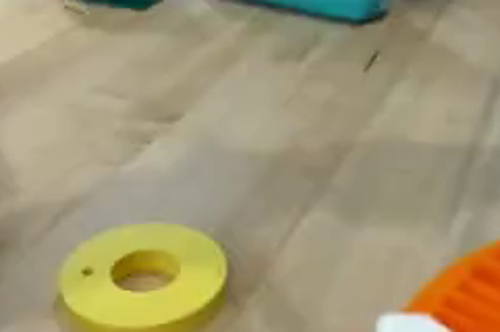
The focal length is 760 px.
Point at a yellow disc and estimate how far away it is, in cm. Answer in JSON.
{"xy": [127, 318], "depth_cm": 38.3}
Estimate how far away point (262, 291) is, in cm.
42.9
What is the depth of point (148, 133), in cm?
56.6
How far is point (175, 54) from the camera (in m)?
0.685
